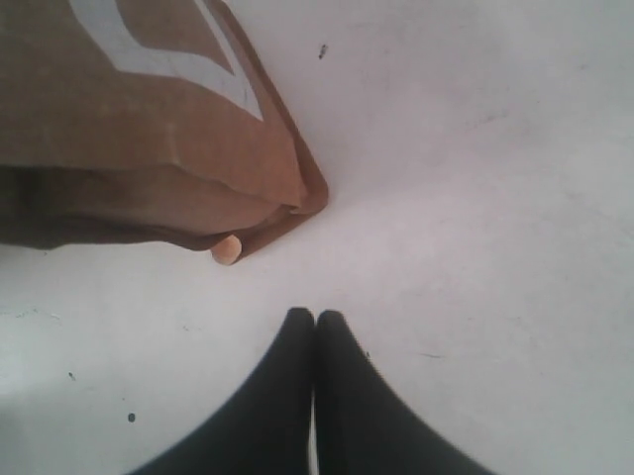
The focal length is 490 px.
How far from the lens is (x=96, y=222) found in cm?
13.5

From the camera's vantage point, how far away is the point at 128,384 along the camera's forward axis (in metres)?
0.242

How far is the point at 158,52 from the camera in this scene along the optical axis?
137 mm

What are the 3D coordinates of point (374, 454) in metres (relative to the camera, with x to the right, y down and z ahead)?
(0.007, 0.031, 0.063)

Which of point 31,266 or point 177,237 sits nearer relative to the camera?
point 177,237

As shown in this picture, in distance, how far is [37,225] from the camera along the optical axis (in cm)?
11.9

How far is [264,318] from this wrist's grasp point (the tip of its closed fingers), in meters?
0.106

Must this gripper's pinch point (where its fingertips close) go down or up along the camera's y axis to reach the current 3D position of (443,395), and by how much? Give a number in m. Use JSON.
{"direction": "down", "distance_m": 0.038}

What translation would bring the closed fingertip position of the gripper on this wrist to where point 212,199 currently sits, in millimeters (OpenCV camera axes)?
(-33, -38, 36)

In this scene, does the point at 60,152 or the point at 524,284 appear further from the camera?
the point at 524,284

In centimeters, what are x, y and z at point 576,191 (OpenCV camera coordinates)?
(9.8, -1.0, 18.6)

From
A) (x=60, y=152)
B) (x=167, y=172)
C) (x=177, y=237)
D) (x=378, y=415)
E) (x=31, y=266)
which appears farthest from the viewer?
(x=31, y=266)

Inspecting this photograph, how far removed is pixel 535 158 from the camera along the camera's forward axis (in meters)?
0.193

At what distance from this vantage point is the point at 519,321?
0.187m

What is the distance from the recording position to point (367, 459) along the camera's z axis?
0.203 feet

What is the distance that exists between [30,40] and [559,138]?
0.583 feet

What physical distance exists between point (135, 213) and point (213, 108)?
0.124ft

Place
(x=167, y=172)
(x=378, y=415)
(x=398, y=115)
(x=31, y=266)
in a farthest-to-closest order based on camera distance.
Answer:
1. (x=31, y=266)
2. (x=398, y=115)
3. (x=167, y=172)
4. (x=378, y=415)

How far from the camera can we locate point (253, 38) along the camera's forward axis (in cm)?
24.6

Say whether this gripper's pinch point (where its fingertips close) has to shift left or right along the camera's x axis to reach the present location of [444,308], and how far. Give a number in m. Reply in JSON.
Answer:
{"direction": "right", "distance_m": 0.052}

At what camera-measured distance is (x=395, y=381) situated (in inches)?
7.85

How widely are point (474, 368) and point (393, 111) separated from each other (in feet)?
0.366

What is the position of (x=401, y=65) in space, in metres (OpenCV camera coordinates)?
(0.038, -0.067, 0.217)

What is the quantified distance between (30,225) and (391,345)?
14.0cm

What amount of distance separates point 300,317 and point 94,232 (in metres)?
0.066

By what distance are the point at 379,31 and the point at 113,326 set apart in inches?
7.64

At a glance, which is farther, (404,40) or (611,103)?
(404,40)
